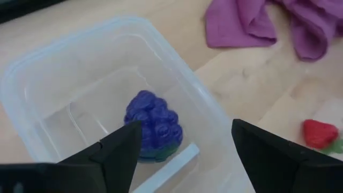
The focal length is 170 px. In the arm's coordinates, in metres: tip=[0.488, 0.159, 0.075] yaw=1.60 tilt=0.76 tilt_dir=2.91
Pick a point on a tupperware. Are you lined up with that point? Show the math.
Tupperware: pixel (48, 80)
Spot straight below the gripper: (174, 137)
Offset right in the picture ~ -0.119 m
Offset up in the picture ~ 0.058 m
Picture right, in the arm's axes = (cos(yaw), sin(yaw)) = (cos(1.60), sin(1.60)) = (-0.029, 1.000)
Picture up, in the arm's axes = (-sin(yaw), cos(yaw)) = (-1.000, -0.029)
Move = offset right * picture right + offset up * picture up = -0.119 * (-0.029, 1.000) + 0.058 * (-1.000, -0.029) = (-0.055, -0.121) m
Target = tip + move = (0.488, 0.159) + (-0.055, -0.121) = (0.433, 0.038) m
Distance to move = sqrt((-0.055)**2 + (-0.121)**2) = 0.133 m
Lined up (within 0.02 m)? 0.133 >= 0.02, so no
